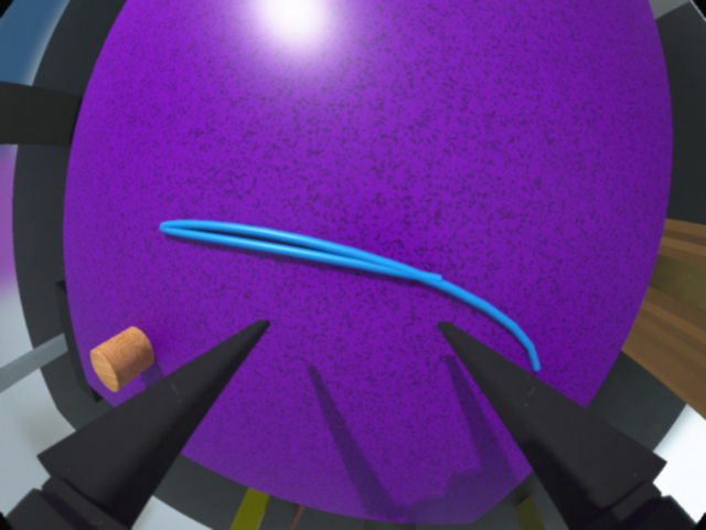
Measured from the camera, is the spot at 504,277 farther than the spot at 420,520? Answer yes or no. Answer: no
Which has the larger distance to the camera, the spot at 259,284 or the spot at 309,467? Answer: the spot at 309,467
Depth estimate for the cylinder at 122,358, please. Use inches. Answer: 6.4in
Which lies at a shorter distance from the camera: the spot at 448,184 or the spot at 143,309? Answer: the spot at 448,184
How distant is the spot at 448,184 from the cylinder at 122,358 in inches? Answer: 11.3in
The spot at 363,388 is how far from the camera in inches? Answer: 7.2in
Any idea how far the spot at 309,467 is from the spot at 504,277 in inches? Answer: 9.8in
